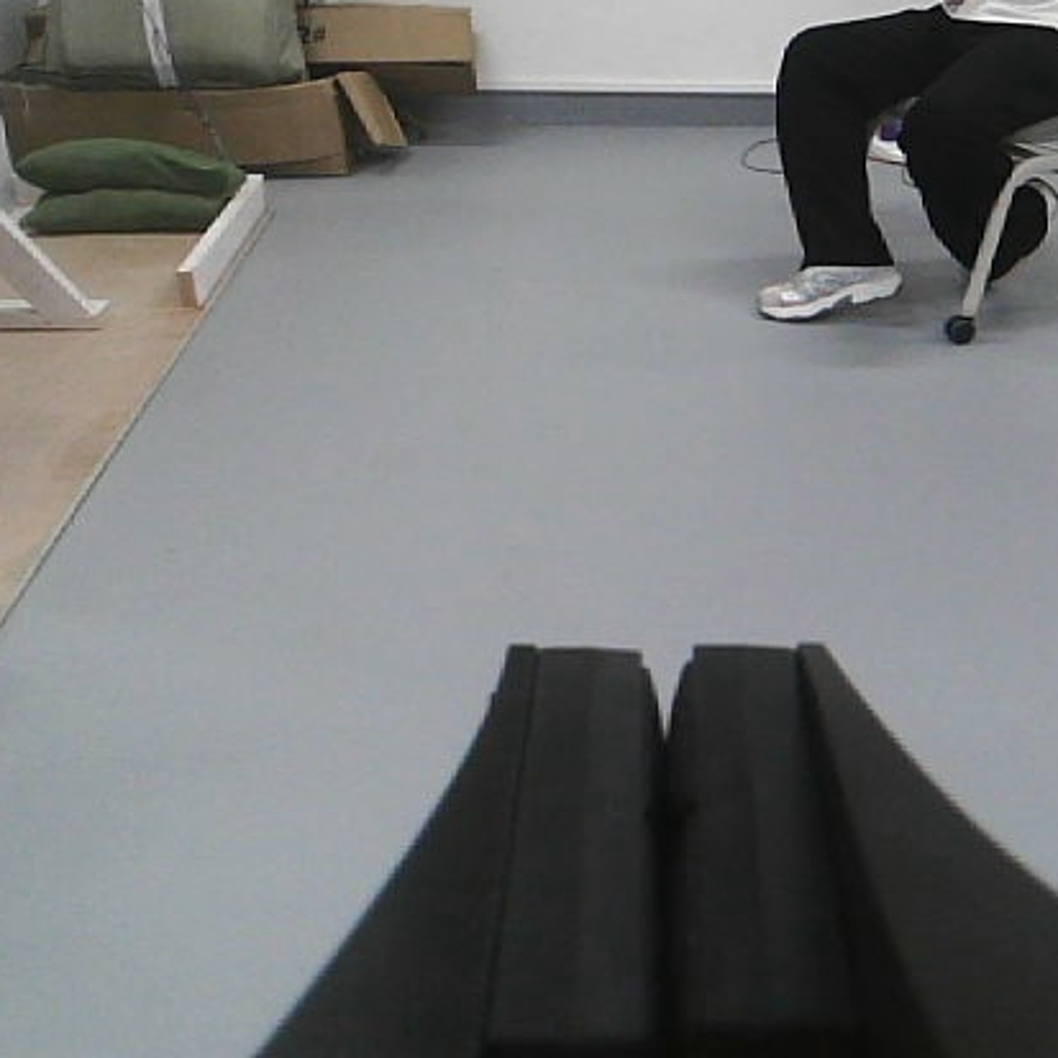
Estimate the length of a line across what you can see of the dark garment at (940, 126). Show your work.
True size ≈ 45.4 cm
Opposite edges: (940, 8), (940, 236)
Size in pixels = 236 - 8 = 228 px
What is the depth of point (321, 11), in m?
3.501
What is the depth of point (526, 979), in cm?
8.7
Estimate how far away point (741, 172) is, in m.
3.504
